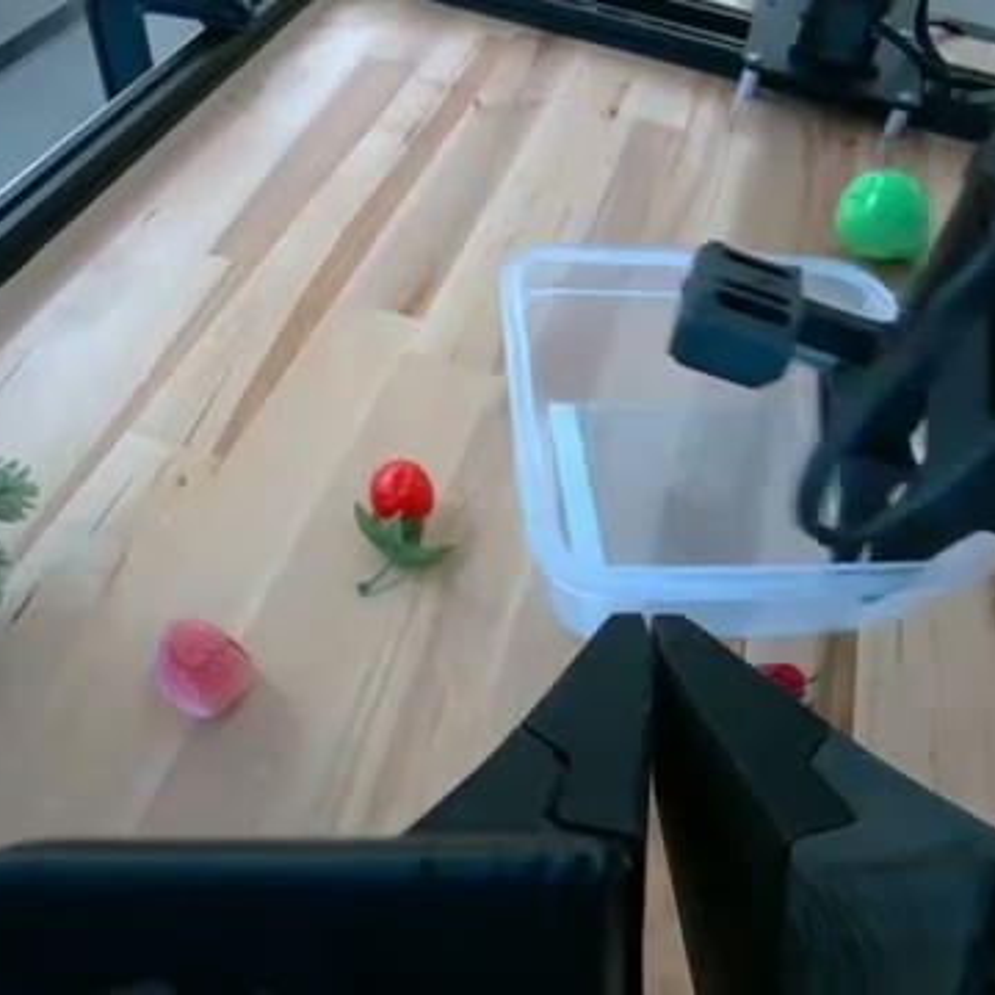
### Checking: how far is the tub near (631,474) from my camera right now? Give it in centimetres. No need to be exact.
37 centimetres.

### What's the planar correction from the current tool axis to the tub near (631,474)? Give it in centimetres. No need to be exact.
Right: 1 centimetre, then down: 6 centimetres.

